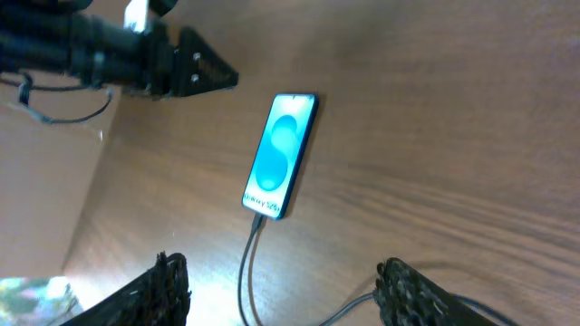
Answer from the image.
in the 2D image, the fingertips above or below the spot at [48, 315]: above
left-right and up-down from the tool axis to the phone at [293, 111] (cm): 0.5 to the right / 2.7 down
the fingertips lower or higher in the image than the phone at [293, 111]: lower
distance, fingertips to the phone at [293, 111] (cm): 29.9
